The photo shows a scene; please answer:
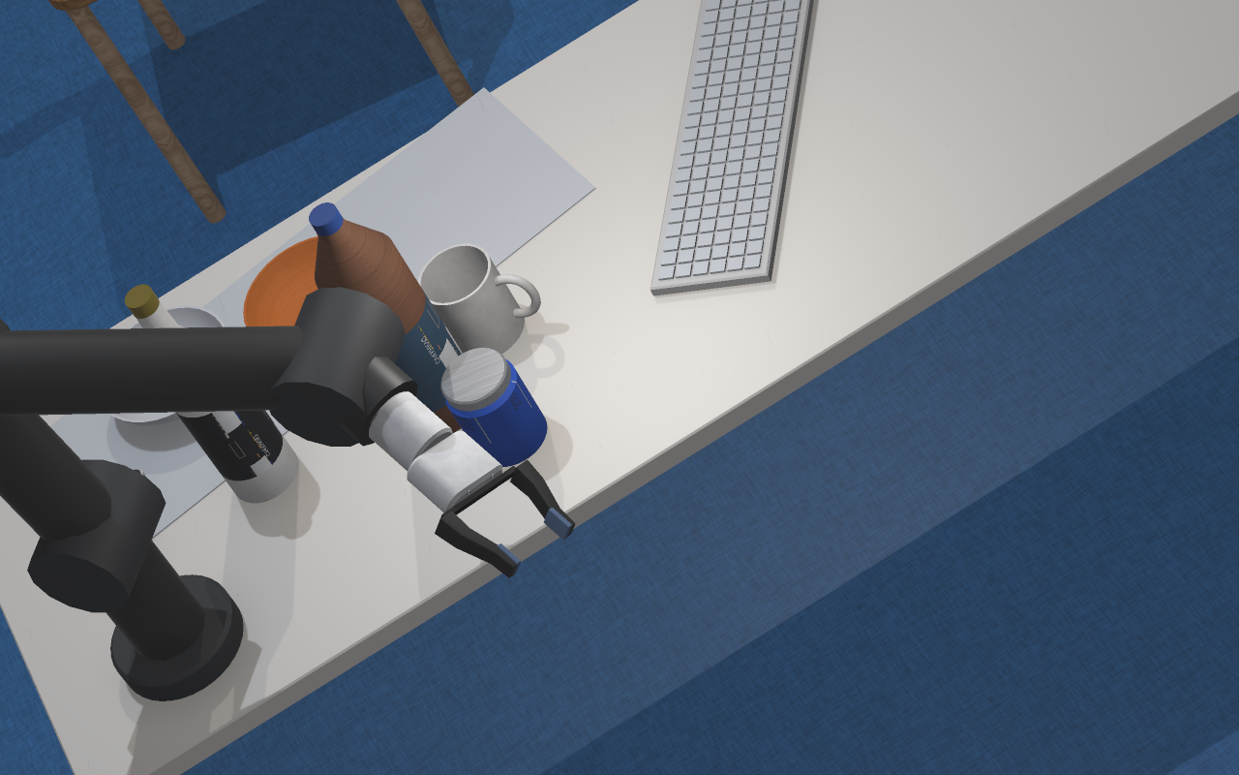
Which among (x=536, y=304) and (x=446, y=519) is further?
(x=536, y=304)

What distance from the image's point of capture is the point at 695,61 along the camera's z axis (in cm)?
405.6

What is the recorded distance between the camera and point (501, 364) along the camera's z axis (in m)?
3.743

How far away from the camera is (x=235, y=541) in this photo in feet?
12.734

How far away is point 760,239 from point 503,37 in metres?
1.372

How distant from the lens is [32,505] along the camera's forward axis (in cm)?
357.8

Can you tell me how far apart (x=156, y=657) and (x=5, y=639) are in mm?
1071

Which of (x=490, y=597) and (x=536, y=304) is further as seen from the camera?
(x=490, y=597)

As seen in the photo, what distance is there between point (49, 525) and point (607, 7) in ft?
5.684

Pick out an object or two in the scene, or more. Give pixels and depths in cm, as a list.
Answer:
- jar [494,405]: 373.6 cm
- mug [476,298]: 384.8 cm

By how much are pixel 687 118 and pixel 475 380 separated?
0.439m

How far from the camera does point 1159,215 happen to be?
452.5 cm

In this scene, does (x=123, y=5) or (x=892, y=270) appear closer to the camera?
(x=892, y=270)

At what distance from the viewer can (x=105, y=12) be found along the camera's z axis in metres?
5.504

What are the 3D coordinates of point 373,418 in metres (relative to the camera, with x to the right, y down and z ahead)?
(-0.231, 0.030, 3.512)

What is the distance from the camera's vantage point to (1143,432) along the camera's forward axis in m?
4.330

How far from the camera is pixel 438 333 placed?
3793mm

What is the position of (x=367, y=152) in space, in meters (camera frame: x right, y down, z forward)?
(-0.345, -0.321, 5.108)
